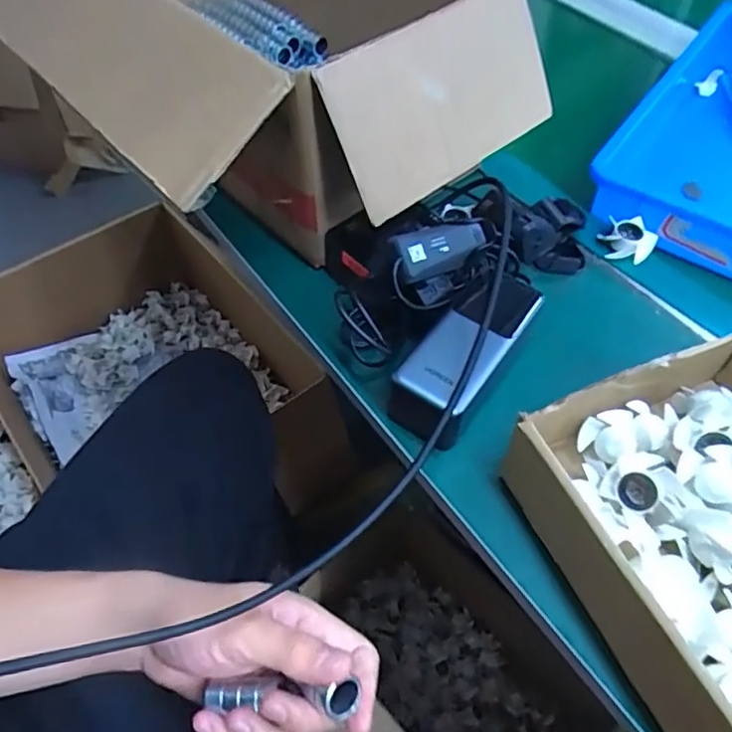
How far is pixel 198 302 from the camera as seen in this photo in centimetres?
117.6

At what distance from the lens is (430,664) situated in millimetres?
909

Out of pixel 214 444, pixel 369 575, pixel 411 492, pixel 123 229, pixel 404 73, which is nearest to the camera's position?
pixel 404 73

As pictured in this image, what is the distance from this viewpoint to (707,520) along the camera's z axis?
1.112ft

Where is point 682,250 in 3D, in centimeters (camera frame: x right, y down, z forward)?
(26.6, -9.7, 49.1)

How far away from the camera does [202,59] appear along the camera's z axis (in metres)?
0.471

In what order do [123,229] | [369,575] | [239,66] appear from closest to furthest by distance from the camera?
1. [239,66]
2. [369,575]
3. [123,229]

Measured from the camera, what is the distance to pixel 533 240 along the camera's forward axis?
45.4cm

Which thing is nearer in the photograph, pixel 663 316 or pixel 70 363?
pixel 663 316

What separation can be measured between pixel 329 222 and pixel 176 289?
0.825 metres

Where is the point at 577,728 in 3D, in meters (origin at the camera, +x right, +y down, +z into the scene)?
(0.327, 0.561, 0.903)

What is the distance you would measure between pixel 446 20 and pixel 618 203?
0.221 m

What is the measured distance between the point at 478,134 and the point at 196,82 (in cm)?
27.5

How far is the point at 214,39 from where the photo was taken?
1.379 feet

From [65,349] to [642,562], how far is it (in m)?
1.053

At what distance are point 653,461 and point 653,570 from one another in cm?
7.0

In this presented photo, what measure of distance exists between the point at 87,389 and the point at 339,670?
0.903 meters

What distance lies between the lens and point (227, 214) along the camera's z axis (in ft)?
1.745

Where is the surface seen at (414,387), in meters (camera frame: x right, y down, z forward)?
(0.031, 0.014, 0.376)

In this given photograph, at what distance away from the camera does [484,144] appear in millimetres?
437

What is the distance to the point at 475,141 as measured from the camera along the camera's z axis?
42.9 cm

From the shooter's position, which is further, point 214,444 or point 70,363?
point 70,363

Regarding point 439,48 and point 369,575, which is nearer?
point 439,48
